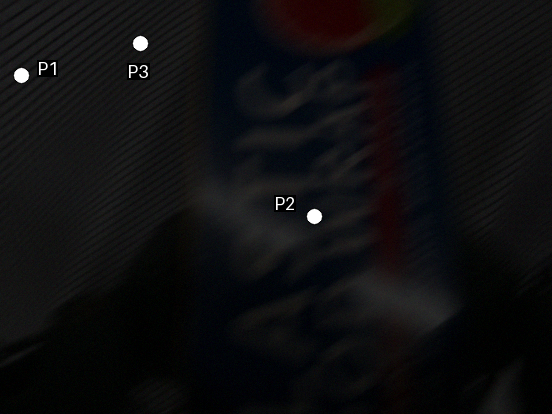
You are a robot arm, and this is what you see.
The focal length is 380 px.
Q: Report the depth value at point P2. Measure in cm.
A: It's roughly 7.9 centimetres from the lens.
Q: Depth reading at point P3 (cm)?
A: Maybe 20.1 centimetres.
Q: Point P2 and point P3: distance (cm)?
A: Roughly 17.2 centimetres.
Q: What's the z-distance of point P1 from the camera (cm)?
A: The camera is 21.2 centimetres from point P1.
